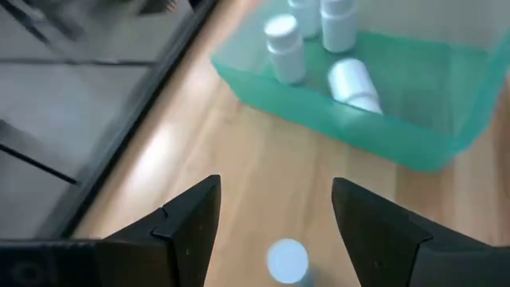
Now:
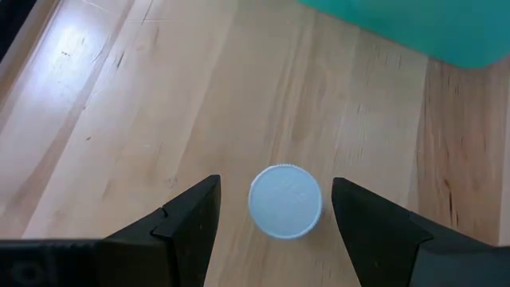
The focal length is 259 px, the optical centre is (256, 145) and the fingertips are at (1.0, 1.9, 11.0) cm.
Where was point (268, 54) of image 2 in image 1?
[288, 164]
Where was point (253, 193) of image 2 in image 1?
[270, 256]
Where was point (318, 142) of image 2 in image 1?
[321, 226]
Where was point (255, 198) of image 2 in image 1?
[272, 260]
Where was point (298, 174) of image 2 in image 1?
[296, 246]
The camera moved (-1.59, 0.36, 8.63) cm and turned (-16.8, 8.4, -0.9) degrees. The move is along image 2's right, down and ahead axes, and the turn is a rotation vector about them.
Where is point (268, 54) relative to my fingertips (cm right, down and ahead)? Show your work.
Match in image 1: (288, 164)
Lens distortion: small
With the camera's turn undone = (288, 164) rotated by (16.8, -8.4, 0.9) degrees = (250, 87)
Disparity in y = 87 − 54 = 33 px
Pixels from centre = 87 − 145 = -58 px
Depth = (focal length × move down − pixels from centre × move ahead) / disparity = (259 × 0.36 − (-58) × 8.63) / 33 = (93.24 − (-500.54)) / 33 = 593.78 / 33 = 18.0 cm
Right of the camera = (x − centre x) × depth / focal length = (268 − 256) × 18.0 / 259 = 0.8 cm
Down from the camera = (y − centre y) × depth / focal length = (54 − 145) × 18.0 / 259 = -6.3 cm
Offset = (right, down, depth) − fingertips = (0.8, -6.3, 18.0) − (1.0, 1.9, 11.0) = (-0.2, -8.2, 7.0) cm
Between the fingers? no
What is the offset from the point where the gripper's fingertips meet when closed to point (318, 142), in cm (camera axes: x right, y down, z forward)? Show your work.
Match in image 1: (321, 226)
Lens distortion: small
With the camera's turn undone = (321, 226) rotated by (16.8, -8.4, 0.9) degrees = (279, 147)
Disparity in x = 279 − 318 = -39 px
Pixels from centre = 279 − 256 = 23 px
Depth = (focal length × move right − pixels from centre × move ahead) / disparity = (259 × (-1.59) − 23 × 8.63) / (-39) = (-411.81 − 198.49) / (-39) = -610.3 / (-39) = 15.6 cm
Right of the camera = (x − centre x) × depth / focal length = (318 − 256) × 15.6 / 259 = 3.7 cm
Down from the camera = (y − centre y) × depth / focal length = (142 − 145) × 15.6 / 259 = -0.2 cm
Offset = (right, down, depth) − fingertips = (3.7, -0.2, 15.6) − (1.0, 1.9, 11.0) = (2.7, -2.1, 4.6) cm
Between the fingers? no
